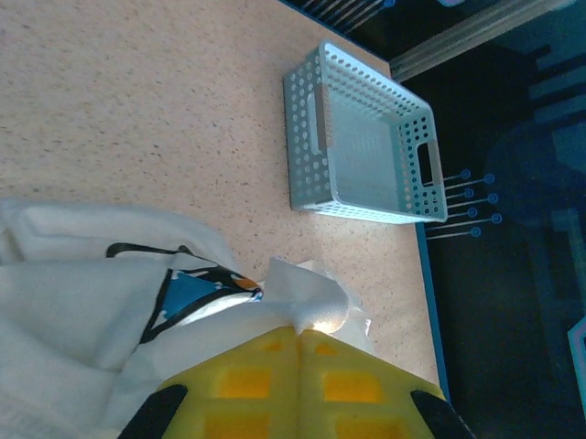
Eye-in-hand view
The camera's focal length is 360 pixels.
(1) What's the distance from my viewpoint to the point at (168,238) in centimeters? Format: JSON
Solution: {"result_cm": 31.2}
(2) Estimate how far from the lens the point at (455,60) is. Use centimeters. Format: JSON
Solution: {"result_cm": 68.2}
(3) How much distance lies between the point at (455,60) and the point at (489,193), point to point in centimeters? Format: JSON
Solution: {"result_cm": 26.6}
